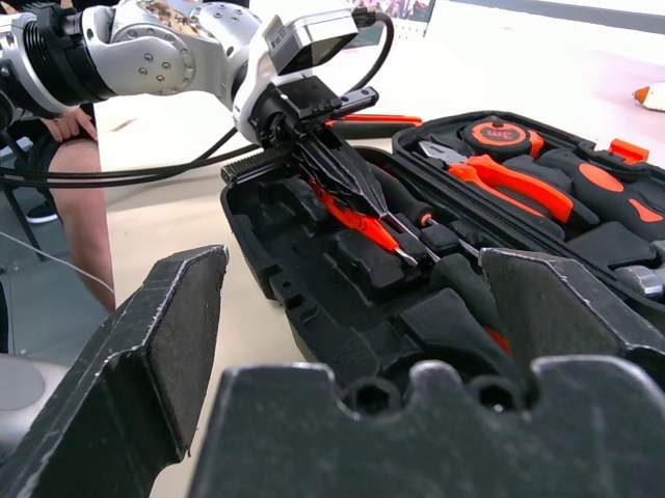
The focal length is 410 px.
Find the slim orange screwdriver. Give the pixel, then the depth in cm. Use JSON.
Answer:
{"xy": [358, 218], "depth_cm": 25.8}

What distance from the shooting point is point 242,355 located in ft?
0.730

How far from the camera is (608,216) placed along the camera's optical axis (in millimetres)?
267

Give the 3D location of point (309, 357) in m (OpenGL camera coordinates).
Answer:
(-0.008, -0.053, -0.198)

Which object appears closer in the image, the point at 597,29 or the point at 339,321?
the point at 339,321

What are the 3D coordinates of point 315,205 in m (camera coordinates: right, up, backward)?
(-0.008, 0.029, -0.279)

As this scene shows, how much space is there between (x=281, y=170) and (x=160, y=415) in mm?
242

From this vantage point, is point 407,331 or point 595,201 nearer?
point 407,331

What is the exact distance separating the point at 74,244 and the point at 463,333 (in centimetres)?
91.0

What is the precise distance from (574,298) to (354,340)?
13.5 cm

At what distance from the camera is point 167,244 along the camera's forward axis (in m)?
0.295

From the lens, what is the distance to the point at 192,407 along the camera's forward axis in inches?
2.85

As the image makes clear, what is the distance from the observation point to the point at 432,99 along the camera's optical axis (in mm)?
538

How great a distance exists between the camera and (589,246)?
245 mm

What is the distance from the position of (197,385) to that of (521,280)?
6.7cm

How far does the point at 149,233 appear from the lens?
0.306 meters

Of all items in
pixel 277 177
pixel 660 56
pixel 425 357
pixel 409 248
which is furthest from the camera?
pixel 660 56

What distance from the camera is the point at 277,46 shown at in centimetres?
21.7
